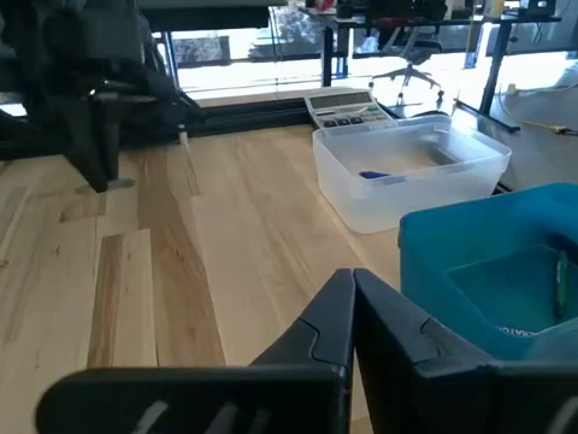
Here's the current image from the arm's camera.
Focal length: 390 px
- the pen @ (559, 280) depth: 0.315 m
- pixel (261, 324) distance to camera: 0.296 m
- pixel (550, 160) distance from viewpoint: 2.405 m
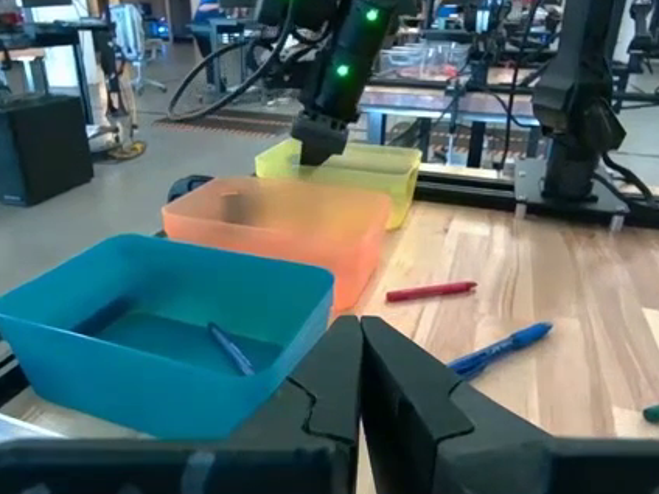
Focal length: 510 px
- pixel (66, 78) depth: 4.127 m
- pixel (6, 305) distance to camera: 0.302 m
- pixel (627, 233) distance from viewpoint: 0.577 m
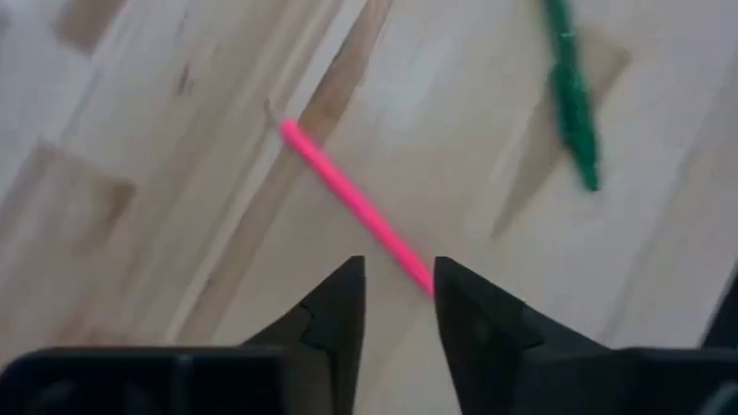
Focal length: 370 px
- pixel (58, 161) depth: 0.151 m
- pixel (476, 92) distance to camera: 0.172 m
- the thin pink stick @ (351, 202) distance from viewpoint: 0.165 m
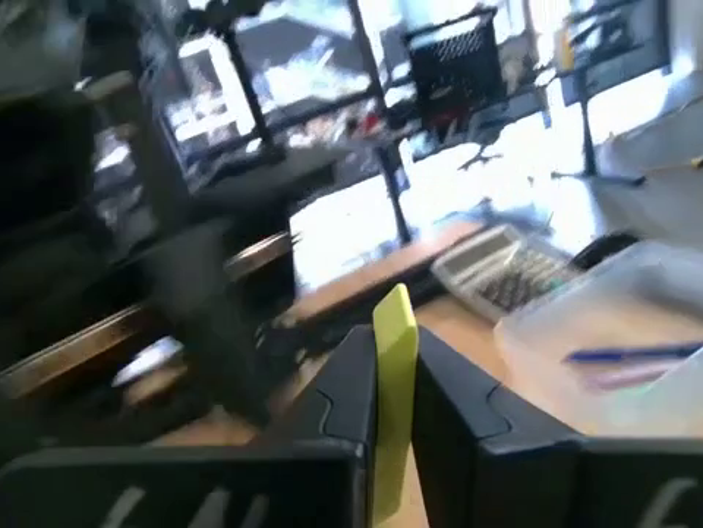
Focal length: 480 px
- the yellow eraser @ (394, 336) depth: 0.090 m
- pixel (636, 242) distance to camera: 0.450 m
- pixel (664, 60) distance from viewpoint: 4.446 m
